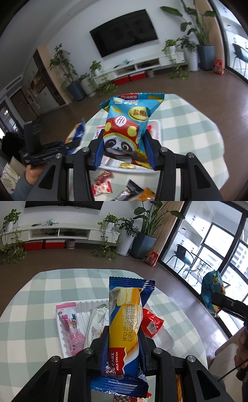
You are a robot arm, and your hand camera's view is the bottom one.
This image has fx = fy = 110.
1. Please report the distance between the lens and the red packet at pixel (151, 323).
30.8cm
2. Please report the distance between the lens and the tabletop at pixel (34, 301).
26.9cm
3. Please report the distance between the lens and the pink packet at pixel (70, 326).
22.8cm
